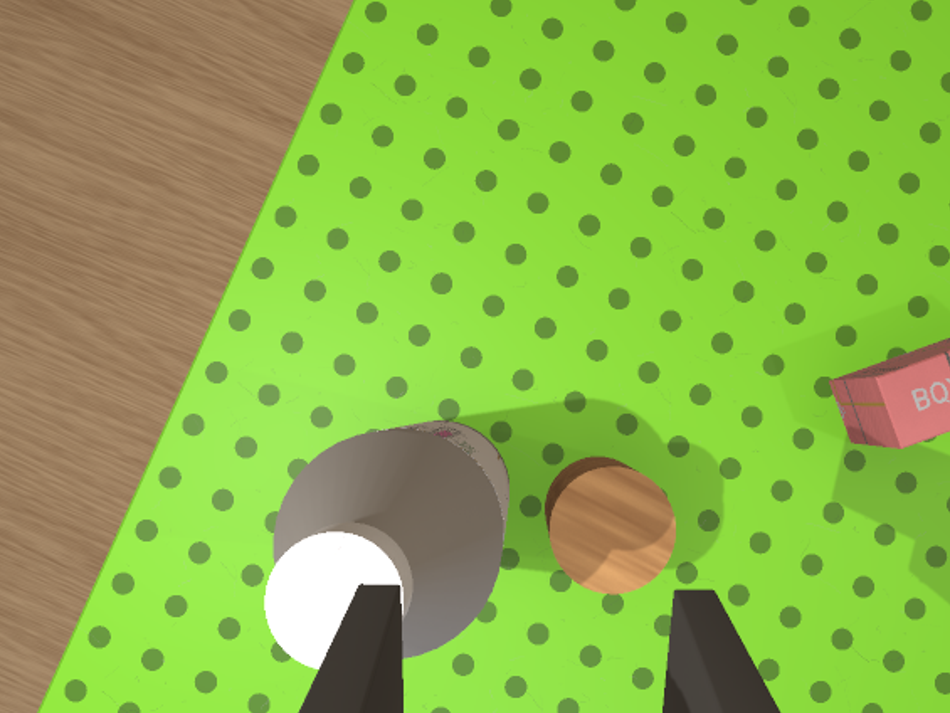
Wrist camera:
Input: For the spot at <417, 0>, what's the left/right correction for the gripper? Answer in a sentence.
Output: Seen from the wrist camera, the spot at <417, 0> is offset from the fingertips by 0.054 m left.
Input: Robot self-check: advance 0.2 m in gripper direction; still short of the spot at <417, 0>? Answer yes or no.
Output: yes
Input: State the lateral offset of the bottle near <404, 505> with respect to the gripper tips. Answer in a sentence.
Output: To line the gripper up with the bottle near <404, 505>, it needs to move 0.033 m left.
